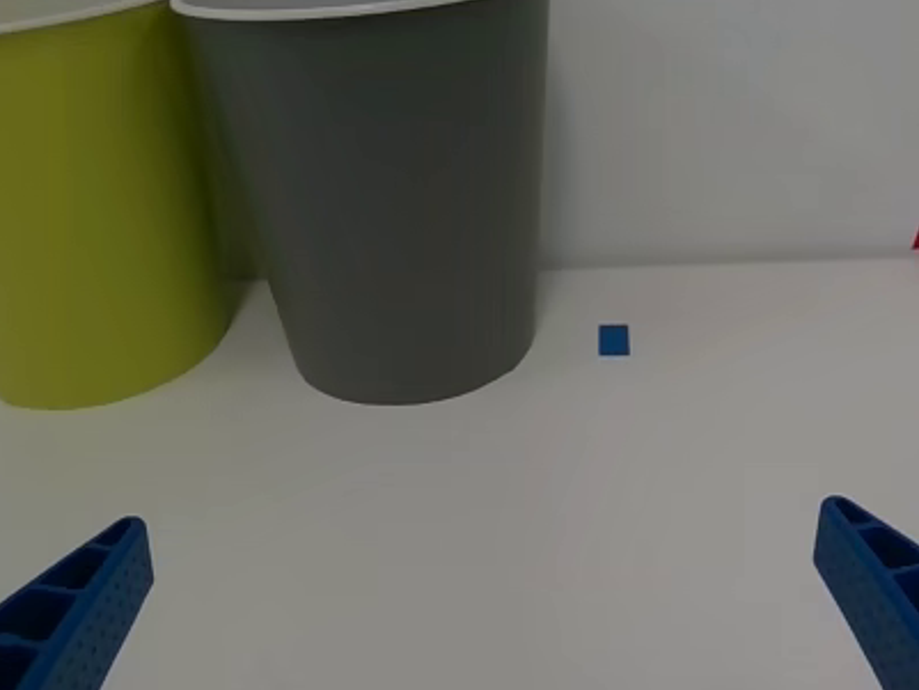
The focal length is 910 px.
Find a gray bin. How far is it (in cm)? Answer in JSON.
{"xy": [388, 193], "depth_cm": 45.5}
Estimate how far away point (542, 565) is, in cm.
40.5
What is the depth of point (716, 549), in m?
0.407
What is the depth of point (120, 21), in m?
0.462
